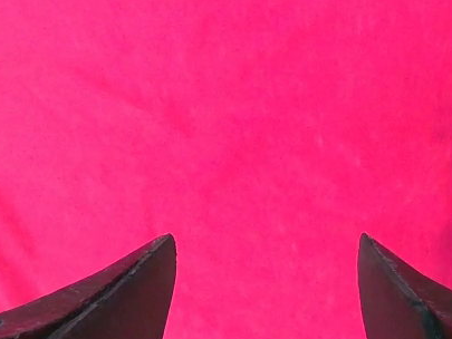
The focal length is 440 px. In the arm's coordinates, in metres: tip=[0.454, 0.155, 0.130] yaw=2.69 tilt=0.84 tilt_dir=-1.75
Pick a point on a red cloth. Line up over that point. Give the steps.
Red cloth: at (265, 95)
Going straight down, the gripper lands at: (330, 210)
Gap right in the image ~ -0.040 m
Gap up in the image ~ 0.068 m
Image right, in the arm's axes = (cos(yaw), sin(yaw)) = (cos(2.69), sin(2.69)) = (-0.900, 0.436)
Image up, in the arm's axes = (-sin(yaw), cos(yaw)) = (-0.436, -0.900)
Move = gap right * image right + gap up * image up = -0.040 * (-0.900, 0.436) + 0.068 * (-0.436, -0.900) = (0.006, -0.079) m
Goal = tip + move = (0.454, 0.155) + (0.006, -0.079) = (0.460, 0.076) m
Distance to move = sqrt(0.006**2 + (-0.079)**2) = 0.079 m
Lined up before the move (within 0.02 m)? 0.079 >= 0.02, so no
